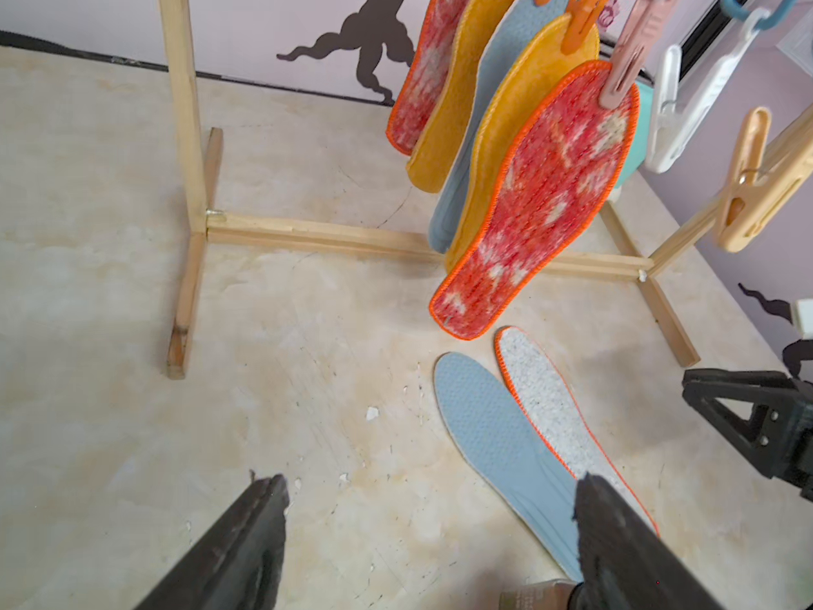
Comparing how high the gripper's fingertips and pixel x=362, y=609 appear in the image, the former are higher.
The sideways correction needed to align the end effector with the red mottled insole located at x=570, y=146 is 9.5 cm to the right.
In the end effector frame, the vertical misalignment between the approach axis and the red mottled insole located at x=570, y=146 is 2.2 cm up.
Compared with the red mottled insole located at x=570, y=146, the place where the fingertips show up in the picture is lower.
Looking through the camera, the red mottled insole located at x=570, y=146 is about 27.9 cm away.
